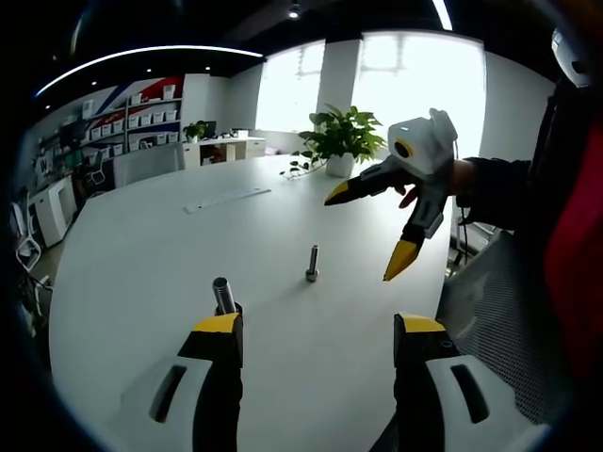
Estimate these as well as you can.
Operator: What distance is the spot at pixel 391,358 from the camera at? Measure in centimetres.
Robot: I'd say 19.0 centimetres.
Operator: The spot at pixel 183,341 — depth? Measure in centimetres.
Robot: 17.0 centimetres from the camera.
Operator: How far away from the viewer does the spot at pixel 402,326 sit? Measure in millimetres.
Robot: About 92 millimetres.
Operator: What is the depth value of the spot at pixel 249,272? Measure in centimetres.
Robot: Close to 30.0 centimetres.
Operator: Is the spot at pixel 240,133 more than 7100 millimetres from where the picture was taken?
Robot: no
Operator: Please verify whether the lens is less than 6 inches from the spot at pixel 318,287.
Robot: no
